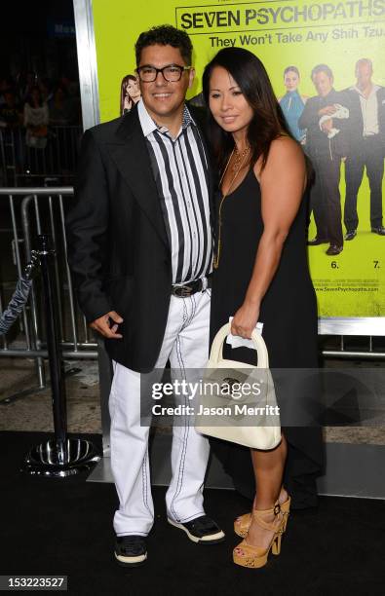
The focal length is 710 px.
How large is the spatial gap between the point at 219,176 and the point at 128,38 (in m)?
0.98

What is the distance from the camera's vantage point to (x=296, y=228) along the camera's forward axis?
2770 mm

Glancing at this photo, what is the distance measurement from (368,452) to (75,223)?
83.7 inches

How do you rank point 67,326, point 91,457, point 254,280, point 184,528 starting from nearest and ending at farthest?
point 254,280, point 184,528, point 91,457, point 67,326

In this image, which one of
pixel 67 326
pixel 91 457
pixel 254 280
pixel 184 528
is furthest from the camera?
pixel 67 326

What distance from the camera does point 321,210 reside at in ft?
11.5

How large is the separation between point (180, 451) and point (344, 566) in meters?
0.83

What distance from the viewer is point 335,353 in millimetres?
4590

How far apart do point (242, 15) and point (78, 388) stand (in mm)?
2972

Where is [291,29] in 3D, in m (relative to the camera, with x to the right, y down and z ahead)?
(0.46, -1.24, 3.27)

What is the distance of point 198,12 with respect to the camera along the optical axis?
10.9 feet

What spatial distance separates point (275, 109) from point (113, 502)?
6.57 ft

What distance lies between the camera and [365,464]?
148 inches

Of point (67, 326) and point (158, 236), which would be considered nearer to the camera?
point (158, 236)

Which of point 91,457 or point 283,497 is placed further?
point 91,457

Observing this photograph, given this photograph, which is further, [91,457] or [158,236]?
[91,457]

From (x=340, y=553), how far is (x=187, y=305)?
122 centimetres

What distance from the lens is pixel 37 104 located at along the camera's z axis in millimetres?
14719

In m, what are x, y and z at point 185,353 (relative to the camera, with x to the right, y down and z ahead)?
(-0.03, 0.24, 3.06)

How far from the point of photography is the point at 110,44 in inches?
135

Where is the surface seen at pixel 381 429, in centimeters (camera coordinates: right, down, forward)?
(114, 80, 430)

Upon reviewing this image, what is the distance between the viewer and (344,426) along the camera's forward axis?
14.3ft

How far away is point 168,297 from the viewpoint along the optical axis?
110 inches
